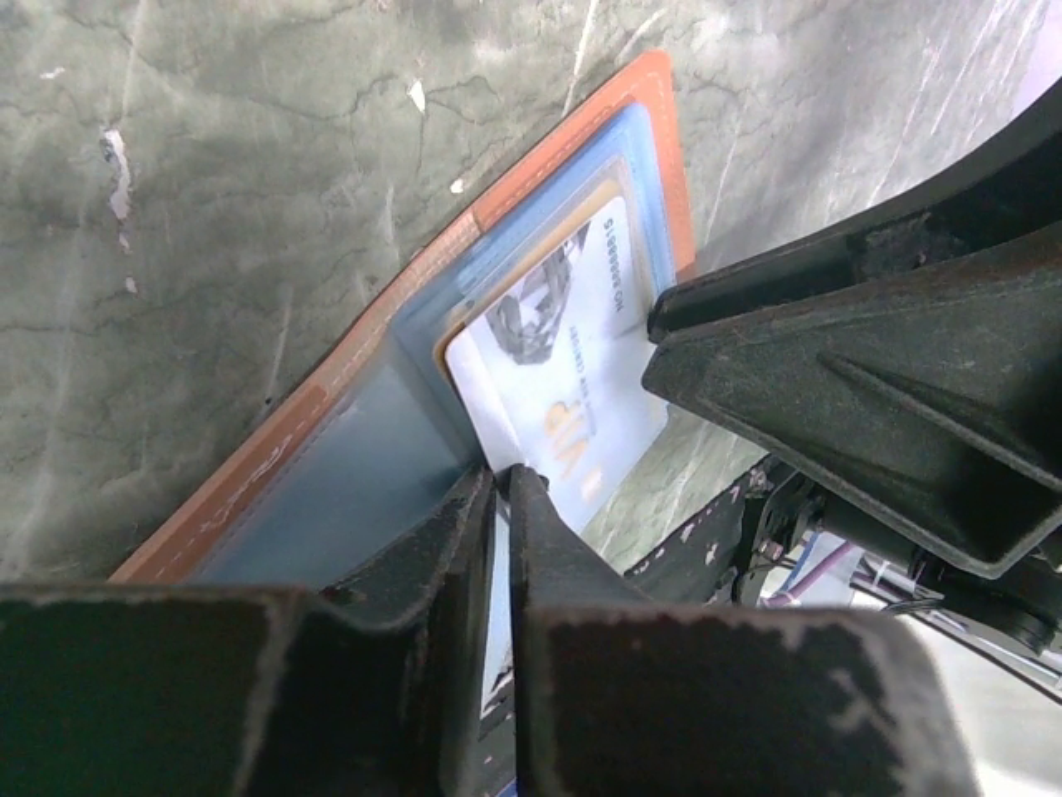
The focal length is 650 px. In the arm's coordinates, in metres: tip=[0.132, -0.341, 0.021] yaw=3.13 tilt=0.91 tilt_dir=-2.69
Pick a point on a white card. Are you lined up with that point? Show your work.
White card: pixel (556, 374)
Going straight down, the gripper lands at: (490, 461)
Gap right in the image ≈ 0.016 m
Gap up in the image ≈ 0.020 m
Image right, in the arm's axes = (cos(yaw), sin(yaw)) = (cos(3.13), sin(3.13)) = (-1.000, 0.012)
Image up, in the arm's axes = (-sin(yaw), cos(yaw)) = (-0.012, -1.000)
Move = gap right × image right + gap up × image up = 0.016 × (-1.000, 0.012) + 0.020 × (-0.012, -1.000) = (-0.016, -0.020) m
Goal = tip + move = (0.132, -0.341) + (-0.016, -0.020) = (0.116, -0.361) m
Distance to move = √((-0.016)² + (-0.020)²) = 0.026 m
Lined up (within 0.02 m)? 0.026 ≥ 0.02, so no
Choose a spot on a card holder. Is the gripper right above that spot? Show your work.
Card holder: pixel (357, 474)
Going straight down, the gripper lands at: (490, 461)
Gap right in the image ≈ -0.036 m
Gap up in the image ≈ 0.015 m
Image right, in the arm's axes = (cos(yaw), sin(yaw)) = (cos(3.13), sin(3.13)) = (-1.000, 0.012)
Image up, in the arm's axes = (-sin(yaw), cos(yaw)) = (-0.012, -1.000)
Move = gap right × image right + gap up × image up = -0.036 × (-1.000, 0.012) + 0.015 × (-0.012, -1.000) = (0.036, -0.015) m
Goal = tip + move = (0.132, -0.341) + (0.036, -0.015) = (0.168, -0.356) m
Distance to move = √(0.036² + (-0.015)²) = 0.039 m
Lined up (within 0.02 m)? 0.039 ≥ 0.02, so no
